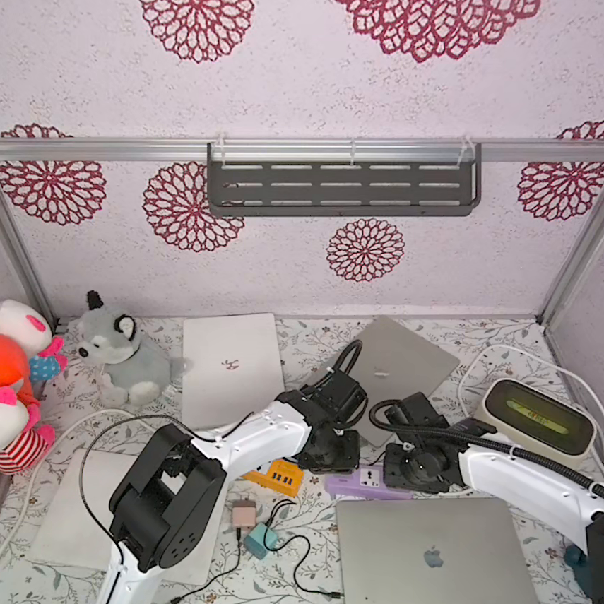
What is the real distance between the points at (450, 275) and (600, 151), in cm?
36.0
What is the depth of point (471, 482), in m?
0.63
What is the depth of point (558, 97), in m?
0.90
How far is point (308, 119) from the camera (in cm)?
92.4
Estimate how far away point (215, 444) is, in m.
0.58
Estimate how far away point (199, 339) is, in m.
1.20
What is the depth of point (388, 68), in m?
0.86
